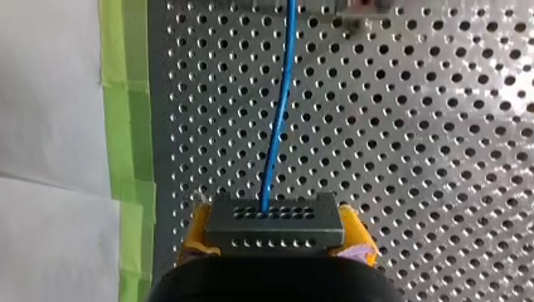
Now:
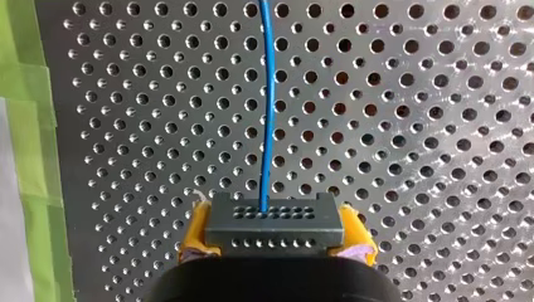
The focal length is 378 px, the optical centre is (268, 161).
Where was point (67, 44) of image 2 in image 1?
[171, 170]
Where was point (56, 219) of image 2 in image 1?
[144, 288]
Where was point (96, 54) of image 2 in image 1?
[191, 178]
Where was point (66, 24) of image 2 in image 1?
[172, 157]
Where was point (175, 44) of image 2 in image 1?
[248, 176]
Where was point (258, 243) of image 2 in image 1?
moved
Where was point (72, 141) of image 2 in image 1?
[165, 234]
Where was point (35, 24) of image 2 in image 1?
[150, 155]
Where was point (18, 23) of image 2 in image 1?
[137, 153]
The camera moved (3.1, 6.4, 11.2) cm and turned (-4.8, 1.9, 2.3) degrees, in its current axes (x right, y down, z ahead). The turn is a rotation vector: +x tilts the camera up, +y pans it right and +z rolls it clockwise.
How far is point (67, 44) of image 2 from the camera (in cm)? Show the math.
Match in image 1: (171, 170)
Lens distortion: small
Without the rotation = (171, 170) rotated by (4.8, -1.9, -2.3) degrees = (157, 142)
Disparity in y = 142 - 44 = 98 px
Pixels from centre = 142 - 161 = -19 px
Depth = (focal length · move down - pixels from centre · move ahead) / disparity = (378 · 6.4 - (-19) · 11.2) / 98 = (2419.2 - (-212.8)) / 98 = 2632 / 98 = 26.9 cm
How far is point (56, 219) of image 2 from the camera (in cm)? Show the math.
Match in image 1: (144, 288)
Lens distortion: small
Without the rotation = (144, 288) rotated by (4.8, -1.9, -2.3) degrees = (138, 260)
Disparity in x = 138 - 56 = 82 px
Pixels from centre = 138 - 268 = -130 px
Depth = (focal length · move right - pixels from centre · move ahead) / disparity = (378 · 3.1 - (-130) · 11.2) / 82 = (1171.8 - (-1456)) / 82 = 2627.8 / 82 = 32.0 cm
